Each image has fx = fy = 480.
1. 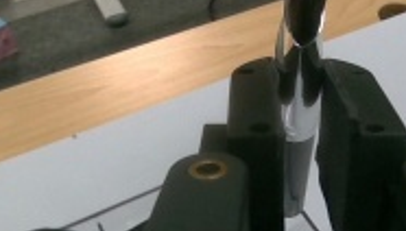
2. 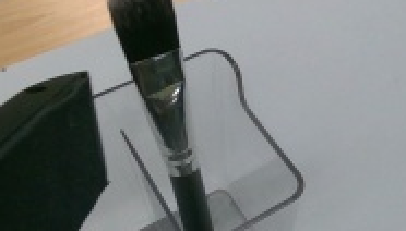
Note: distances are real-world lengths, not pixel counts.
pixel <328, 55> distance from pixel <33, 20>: 21.8cm
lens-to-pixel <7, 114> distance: 8.3cm
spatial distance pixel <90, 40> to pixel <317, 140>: 16.4cm
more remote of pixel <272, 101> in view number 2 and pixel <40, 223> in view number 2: pixel <272, 101> in view number 2
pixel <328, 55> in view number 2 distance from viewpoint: 30.8cm
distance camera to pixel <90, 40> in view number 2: 32.8cm
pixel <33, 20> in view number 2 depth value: 37.5cm
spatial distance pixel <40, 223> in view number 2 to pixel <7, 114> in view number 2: 1.9cm
